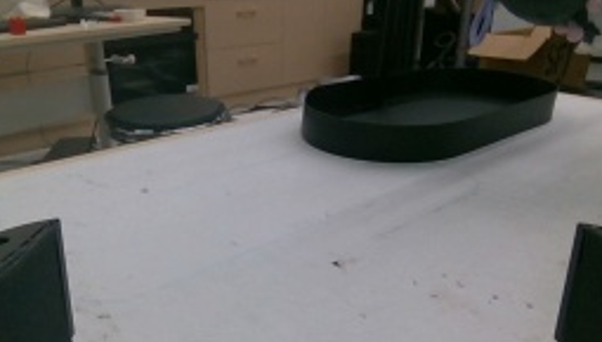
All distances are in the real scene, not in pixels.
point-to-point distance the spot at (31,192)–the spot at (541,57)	2.214 m
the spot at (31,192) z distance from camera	0.340 m
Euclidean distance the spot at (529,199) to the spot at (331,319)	0.190 m
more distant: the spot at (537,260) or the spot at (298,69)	the spot at (298,69)
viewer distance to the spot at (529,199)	0.344 m
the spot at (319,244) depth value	0.280 m
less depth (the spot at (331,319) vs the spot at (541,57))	the spot at (331,319)
